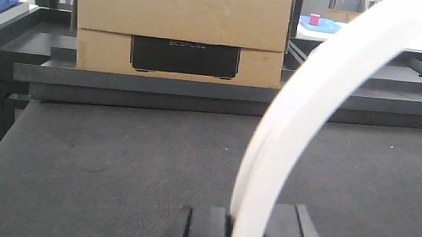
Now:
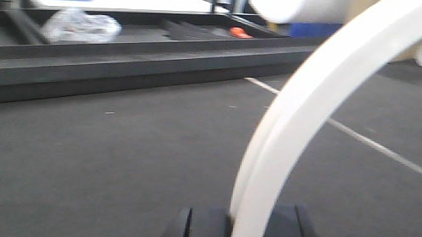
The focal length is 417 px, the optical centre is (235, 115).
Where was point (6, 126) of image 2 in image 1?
[100, 132]
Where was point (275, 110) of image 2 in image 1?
moved
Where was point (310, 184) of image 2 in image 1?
[412, 215]
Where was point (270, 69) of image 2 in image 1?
hidden
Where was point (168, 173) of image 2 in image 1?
hidden
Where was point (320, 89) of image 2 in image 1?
moved
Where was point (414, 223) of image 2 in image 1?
out of view
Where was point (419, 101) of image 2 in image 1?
out of view
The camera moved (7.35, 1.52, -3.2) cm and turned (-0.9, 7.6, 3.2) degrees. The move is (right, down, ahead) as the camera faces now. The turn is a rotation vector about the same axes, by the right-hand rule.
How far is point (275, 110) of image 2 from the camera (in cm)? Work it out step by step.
In image 1: it moved, so can't triangulate
Depth ≈ 10.4 cm
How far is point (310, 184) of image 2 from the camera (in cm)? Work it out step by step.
In image 1: (412, 215)
Lens distortion: small
With the camera's turn undone = (412, 215) rotated by (0.9, -7.6, -3.2) degrees = (354, 196)
Disparity in x = 354 - 310 = 44 px
Pixels from centre = 354 - 235 = 119 px
Depth = (focal length × move right - pixels from centre × move ahead) / disparity = (417 × 7.35 - 119 × (-3.2)) / 44 = (3064.95 - (-380.8)) / 44 = 3445.75 / 44 = 78.3 cm
